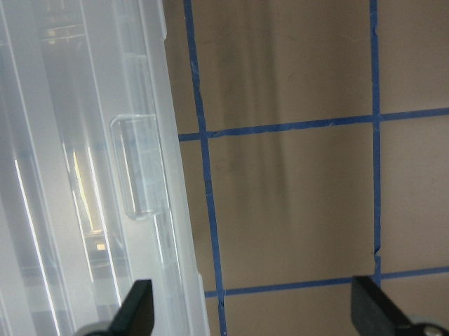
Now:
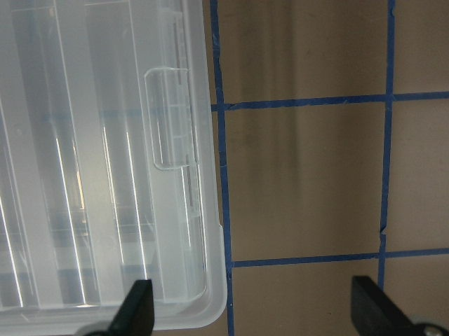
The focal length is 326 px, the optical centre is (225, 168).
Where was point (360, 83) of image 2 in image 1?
[346, 105]
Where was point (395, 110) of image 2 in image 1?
[383, 130]
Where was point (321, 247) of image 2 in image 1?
[314, 272]
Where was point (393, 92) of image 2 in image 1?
[381, 112]
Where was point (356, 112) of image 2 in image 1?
[343, 134]
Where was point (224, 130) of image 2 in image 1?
[208, 158]
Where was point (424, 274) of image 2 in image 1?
[421, 295]
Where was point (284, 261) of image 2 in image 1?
[277, 287]
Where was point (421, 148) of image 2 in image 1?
[412, 167]
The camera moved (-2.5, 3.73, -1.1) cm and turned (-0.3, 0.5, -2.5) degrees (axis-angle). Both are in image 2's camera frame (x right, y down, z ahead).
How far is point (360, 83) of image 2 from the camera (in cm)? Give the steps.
In image 1: (346, 105)
Lens distortion: small
Corrected for the turn = (346, 105) rotated by (0.3, -0.5, 2.5) degrees = (346, 109)
Shift in y = 109 - 83 = 26 px
Pixels from centre = 109 - 168 = -59 px
Depth = (focal length × move down - pixels from centre × move ahead) / shift = (326 × 3.73 - (-59) × (-1.1)) / 26 = (1215.98 - 64.9) / 26 = 1151.08 / 26 = 44.3 cm
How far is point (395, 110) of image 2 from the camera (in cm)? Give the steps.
In image 1: (383, 130)
Lens distortion: small
Corrected for the turn = (383, 130) rotated by (0.3, -0.5, 2.5) degrees = (381, 135)
Shift in y = 135 - 110 = 25 px
Pixels from centre = 135 - 168 = -33 px
Depth = (focal length × move down - pixels from centre × move ahead) / shift = (326 × 3.73 - (-33) × (-1.1)) / 25 = (1215.98 - 36.3) / 25 = 1179.68 / 25 = 47.2 cm
